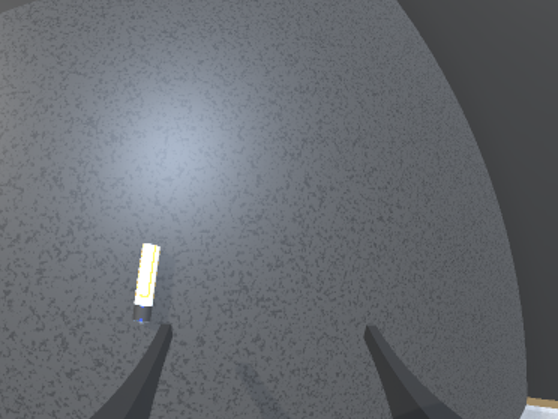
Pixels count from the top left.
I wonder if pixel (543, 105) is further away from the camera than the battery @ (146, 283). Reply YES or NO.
YES.
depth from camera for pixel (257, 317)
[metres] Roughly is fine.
Approx. 0.20 m.
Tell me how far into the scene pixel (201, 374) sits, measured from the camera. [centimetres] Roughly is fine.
Approx. 17 cm.
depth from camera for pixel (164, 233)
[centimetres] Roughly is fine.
Approx. 18 cm.
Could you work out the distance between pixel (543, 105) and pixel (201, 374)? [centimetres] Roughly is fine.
Approx. 52 cm.
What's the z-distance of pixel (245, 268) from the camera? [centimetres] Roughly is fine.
Approx. 20 cm.
